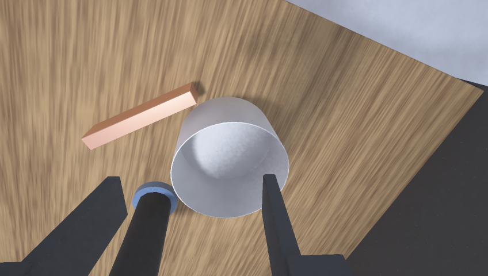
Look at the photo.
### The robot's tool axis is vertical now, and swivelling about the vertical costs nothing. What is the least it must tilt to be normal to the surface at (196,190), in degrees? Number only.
89

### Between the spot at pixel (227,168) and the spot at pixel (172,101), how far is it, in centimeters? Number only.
19.2

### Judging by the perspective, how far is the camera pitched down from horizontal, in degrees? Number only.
60

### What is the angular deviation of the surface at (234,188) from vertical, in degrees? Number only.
1

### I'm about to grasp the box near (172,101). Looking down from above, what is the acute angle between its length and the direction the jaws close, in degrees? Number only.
22

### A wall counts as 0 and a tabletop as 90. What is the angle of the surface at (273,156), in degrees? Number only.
1

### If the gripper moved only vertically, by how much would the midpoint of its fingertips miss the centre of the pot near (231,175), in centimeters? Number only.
14.8

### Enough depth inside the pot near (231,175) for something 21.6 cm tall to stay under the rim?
Nope

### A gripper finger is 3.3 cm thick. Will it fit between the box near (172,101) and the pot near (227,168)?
Nope

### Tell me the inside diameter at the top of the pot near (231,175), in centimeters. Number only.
18.2

